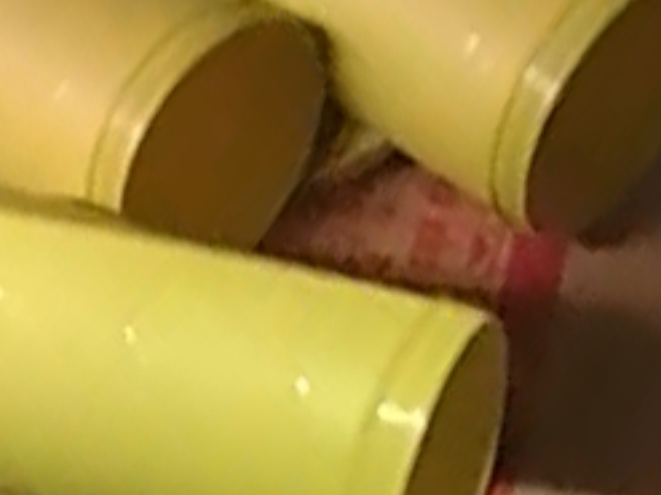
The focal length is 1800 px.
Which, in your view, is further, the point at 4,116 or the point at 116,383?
the point at 4,116

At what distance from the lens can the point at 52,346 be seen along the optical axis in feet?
2.59

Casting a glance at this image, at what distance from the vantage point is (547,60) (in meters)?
0.90

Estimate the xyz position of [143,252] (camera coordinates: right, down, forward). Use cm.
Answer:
(-8.4, 0.2, 80.7)

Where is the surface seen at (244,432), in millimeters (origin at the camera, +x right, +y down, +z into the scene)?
(-36, 77, 753)

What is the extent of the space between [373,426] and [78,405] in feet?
0.42

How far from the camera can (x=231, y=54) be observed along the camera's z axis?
0.98 m

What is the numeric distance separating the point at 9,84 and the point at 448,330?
0.28 m

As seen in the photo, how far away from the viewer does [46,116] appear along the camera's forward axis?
88.7cm

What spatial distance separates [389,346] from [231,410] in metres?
0.07

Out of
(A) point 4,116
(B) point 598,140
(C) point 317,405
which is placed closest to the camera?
(C) point 317,405

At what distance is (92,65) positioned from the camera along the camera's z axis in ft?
2.90

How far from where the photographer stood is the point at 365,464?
2.415 ft

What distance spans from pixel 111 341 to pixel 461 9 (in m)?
0.26

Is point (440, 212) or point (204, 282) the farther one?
point (440, 212)

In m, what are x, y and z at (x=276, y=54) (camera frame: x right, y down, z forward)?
(-0.029, -0.103, 0.965)

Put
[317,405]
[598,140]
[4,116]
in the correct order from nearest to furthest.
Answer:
[317,405] < [4,116] < [598,140]

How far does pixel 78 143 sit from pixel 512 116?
21.8cm

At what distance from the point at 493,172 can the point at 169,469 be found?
263mm

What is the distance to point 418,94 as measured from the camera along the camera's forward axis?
93.0cm

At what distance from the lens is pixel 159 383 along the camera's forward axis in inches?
30.50

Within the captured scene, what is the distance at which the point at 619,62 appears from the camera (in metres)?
0.97

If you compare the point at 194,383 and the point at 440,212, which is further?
the point at 440,212
